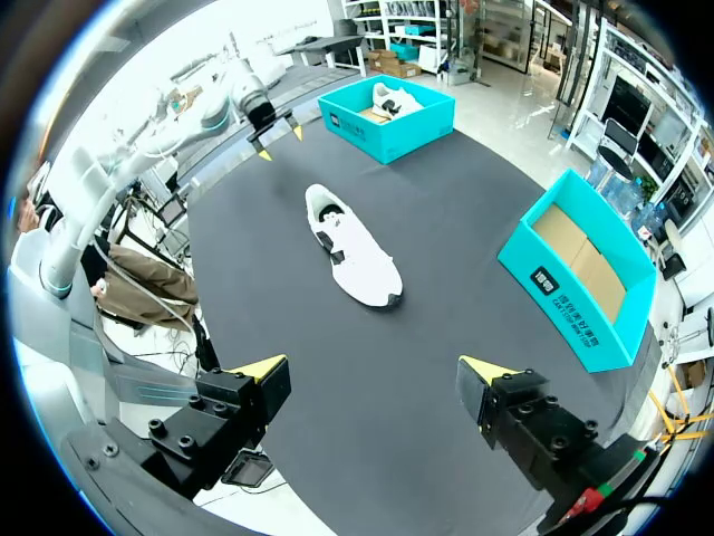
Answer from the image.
So which is further, the spot at pixel column 519, row 444 or the spot at pixel column 536, row 326?
The spot at pixel column 536, row 326
I want to know how far the spot at pixel column 199, row 361 is from the spot at pixel column 199, row 241.
0.512 metres
does the camera sit more than 0.21 metres from the sneaker at column 351, row 251
Yes
Does the camera see the spot at pixel column 385, row 79 from a shorter distance than the spot at pixel column 174, row 260?
Yes
From the viewpoint of this shot, is the spot at pixel column 384, row 201 under 0.2 metres away?
No
how far away is the spot at pixel column 199, row 241 from the camera in this shot
0.622 metres
Find the depth of the spot at pixel column 199, row 361.
0.734 metres
